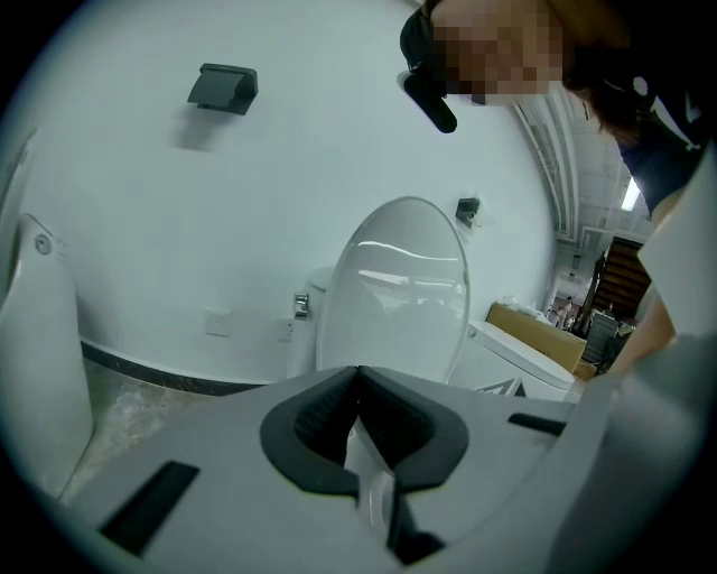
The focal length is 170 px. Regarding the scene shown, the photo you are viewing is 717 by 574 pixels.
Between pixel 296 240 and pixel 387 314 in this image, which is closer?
pixel 387 314

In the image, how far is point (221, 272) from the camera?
449 millimetres

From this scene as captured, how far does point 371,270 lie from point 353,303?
62 millimetres

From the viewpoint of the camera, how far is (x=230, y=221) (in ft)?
1.40

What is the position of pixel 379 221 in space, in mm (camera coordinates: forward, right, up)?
(282, 32, 108)

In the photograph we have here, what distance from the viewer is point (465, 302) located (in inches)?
15.18

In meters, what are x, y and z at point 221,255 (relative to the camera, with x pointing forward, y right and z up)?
(0.437, -0.432, 0.090)

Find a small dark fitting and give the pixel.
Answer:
(223, 86)

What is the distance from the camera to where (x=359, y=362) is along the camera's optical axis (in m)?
0.29

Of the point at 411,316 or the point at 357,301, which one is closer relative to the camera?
the point at 357,301

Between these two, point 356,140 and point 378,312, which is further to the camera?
point 356,140

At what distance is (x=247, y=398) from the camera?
0.06m

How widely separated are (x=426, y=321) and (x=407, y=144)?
716 millimetres

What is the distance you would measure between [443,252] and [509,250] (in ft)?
4.30

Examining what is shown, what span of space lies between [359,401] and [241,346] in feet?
2.04

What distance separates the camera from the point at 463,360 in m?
0.87

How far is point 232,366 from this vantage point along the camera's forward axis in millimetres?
520

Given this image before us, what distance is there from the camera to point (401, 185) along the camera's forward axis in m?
0.62
